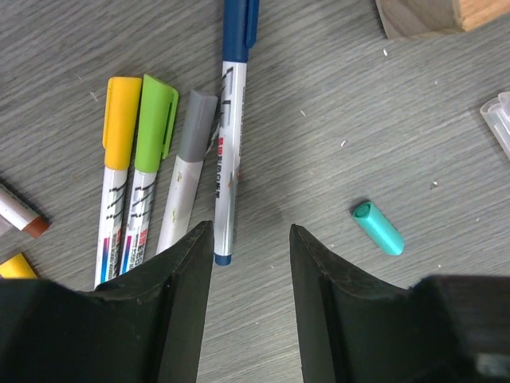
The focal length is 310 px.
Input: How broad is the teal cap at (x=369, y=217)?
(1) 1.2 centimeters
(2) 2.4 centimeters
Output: (1)
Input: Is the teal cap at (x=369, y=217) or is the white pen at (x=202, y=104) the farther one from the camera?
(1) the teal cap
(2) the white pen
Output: (1)
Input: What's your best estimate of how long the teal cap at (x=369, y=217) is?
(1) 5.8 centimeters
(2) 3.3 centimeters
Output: (2)
